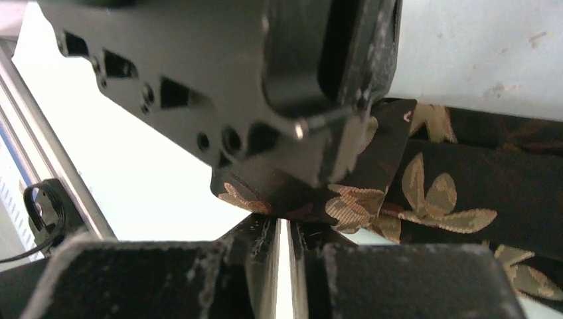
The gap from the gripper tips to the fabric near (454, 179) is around eight centimetres.
